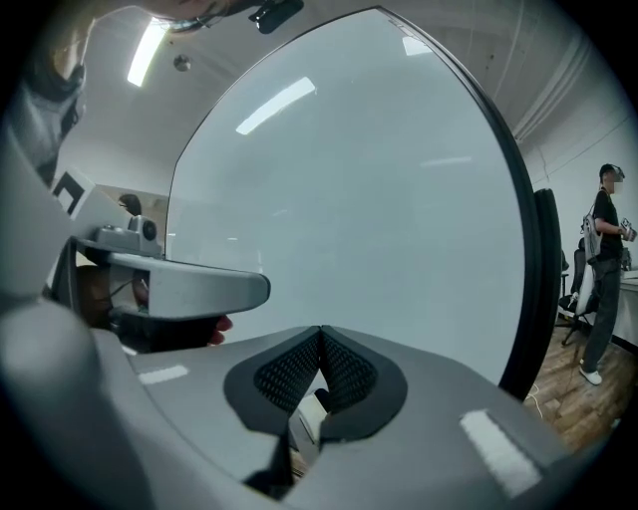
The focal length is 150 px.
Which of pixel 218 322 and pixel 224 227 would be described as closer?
pixel 218 322

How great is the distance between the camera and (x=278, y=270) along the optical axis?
0.19 m

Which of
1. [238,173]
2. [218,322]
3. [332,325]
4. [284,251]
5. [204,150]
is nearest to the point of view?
[218,322]

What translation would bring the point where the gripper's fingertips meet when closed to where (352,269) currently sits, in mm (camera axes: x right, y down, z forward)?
(38, -37, 35)

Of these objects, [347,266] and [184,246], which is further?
[184,246]

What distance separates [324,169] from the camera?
0.16 m

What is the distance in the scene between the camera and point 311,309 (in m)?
0.16

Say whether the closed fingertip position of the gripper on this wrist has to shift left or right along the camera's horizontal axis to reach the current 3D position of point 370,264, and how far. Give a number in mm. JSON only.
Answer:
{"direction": "right", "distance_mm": 53}

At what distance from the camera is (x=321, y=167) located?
0.16 meters

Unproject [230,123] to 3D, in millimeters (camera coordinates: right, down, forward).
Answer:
(-224, -325, 274)

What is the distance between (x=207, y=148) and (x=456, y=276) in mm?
602

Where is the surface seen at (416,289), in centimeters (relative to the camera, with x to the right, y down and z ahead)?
(8.1, 3.1, 11.4)

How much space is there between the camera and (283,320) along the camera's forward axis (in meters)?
0.18

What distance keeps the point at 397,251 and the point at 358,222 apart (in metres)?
0.04

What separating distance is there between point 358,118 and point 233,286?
204 millimetres

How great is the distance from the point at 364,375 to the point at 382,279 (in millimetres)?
84

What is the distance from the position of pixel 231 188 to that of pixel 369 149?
0.799ft

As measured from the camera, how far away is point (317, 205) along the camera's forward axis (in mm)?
160

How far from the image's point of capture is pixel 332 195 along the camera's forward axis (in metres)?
0.15

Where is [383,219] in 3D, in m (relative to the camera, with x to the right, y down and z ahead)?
(0.056, -0.030, 0.128)

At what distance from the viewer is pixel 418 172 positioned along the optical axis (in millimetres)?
111

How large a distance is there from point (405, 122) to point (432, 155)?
48 mm

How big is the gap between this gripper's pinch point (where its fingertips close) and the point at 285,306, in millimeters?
86

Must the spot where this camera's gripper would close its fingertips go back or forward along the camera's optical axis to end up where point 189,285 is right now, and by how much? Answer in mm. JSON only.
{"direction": "back", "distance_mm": 43}

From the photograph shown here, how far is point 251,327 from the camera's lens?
0.22 m

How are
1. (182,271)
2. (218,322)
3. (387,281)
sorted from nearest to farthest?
(182,271) < (218,322) < (387,281)

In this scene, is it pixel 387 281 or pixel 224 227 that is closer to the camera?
pixel 387 281
